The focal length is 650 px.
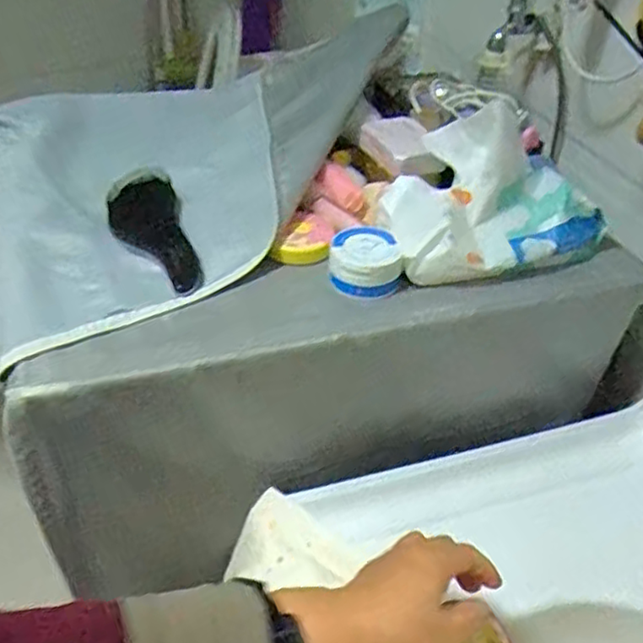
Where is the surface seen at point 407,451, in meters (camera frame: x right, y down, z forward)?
(0.091, 0.136, 0.687)

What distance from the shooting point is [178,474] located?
0.621m

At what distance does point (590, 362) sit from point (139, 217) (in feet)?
1.626

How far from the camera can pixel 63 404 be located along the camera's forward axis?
0.513 metres

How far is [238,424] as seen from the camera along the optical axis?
0.600m

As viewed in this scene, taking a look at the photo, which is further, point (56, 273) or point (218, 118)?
point (218, 118)

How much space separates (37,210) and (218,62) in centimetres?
107.4

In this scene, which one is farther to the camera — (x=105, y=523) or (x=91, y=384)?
(x=105, y=523)

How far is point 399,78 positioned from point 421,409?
0.497 m

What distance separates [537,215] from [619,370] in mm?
216

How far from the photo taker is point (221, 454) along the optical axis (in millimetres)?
621

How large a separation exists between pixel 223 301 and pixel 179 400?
9.9 cm

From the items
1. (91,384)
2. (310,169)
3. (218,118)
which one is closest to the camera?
(91,384)

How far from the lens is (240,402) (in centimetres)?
58.0

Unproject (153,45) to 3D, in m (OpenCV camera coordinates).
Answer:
(-0.485, -0.799, 1.894)

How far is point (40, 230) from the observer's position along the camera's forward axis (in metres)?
0.653

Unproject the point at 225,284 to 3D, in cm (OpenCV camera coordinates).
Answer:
(-8.9, -3.4, 60.5)

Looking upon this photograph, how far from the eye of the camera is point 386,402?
0.635 m

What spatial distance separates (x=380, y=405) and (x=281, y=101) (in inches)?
16.94

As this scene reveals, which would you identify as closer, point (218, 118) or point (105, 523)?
point (105, 523)

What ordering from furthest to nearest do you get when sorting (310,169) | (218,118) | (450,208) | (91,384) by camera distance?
(218,118)
(310,169)
(450,208)
(91,384)

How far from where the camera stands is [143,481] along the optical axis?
611 mm

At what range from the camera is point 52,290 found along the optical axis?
58.6 cm
